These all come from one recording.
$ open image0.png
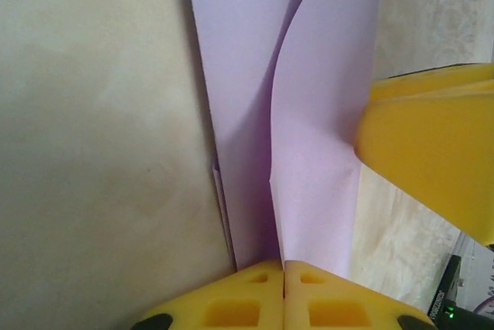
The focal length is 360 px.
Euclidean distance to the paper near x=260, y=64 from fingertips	6 cm
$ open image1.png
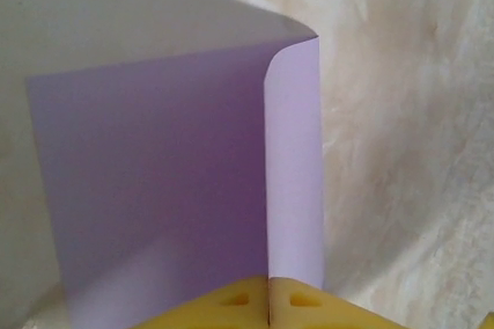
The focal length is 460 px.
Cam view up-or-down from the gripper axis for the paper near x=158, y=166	Up
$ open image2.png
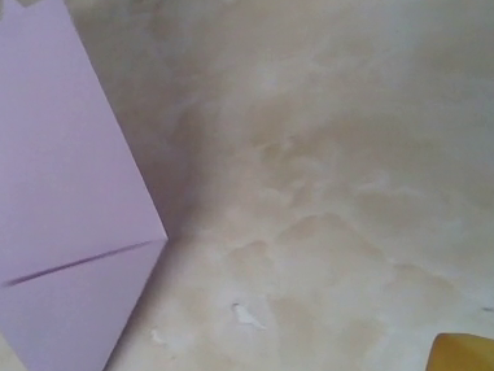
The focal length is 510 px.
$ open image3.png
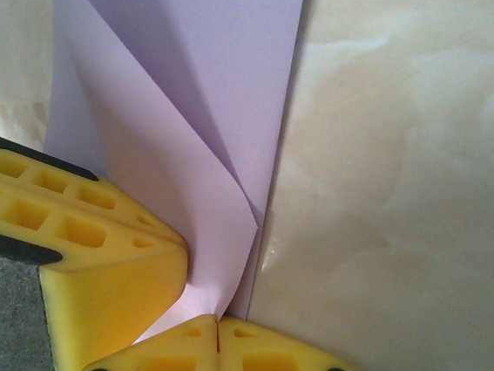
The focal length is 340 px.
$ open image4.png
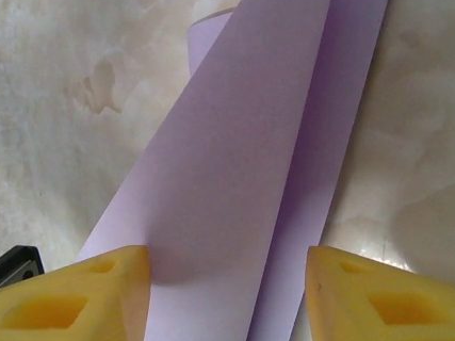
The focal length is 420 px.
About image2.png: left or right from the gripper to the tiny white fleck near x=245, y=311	Right
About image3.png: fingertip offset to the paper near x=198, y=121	0 cm to the left; 5 cm up; 2 cm forward
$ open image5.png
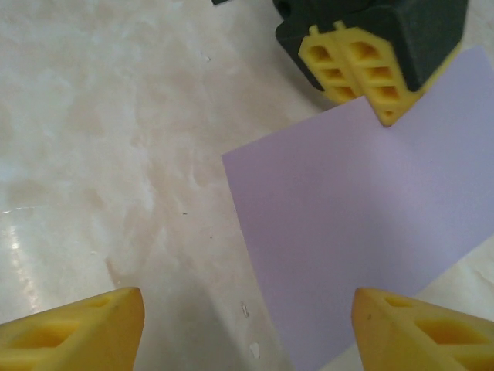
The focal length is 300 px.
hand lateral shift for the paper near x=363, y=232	5 cm to the right
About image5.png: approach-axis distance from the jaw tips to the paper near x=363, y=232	5 cm
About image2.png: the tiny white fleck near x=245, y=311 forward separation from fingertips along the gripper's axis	9 cm
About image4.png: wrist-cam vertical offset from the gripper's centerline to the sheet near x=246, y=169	2 cm up
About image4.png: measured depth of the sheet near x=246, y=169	9 cm
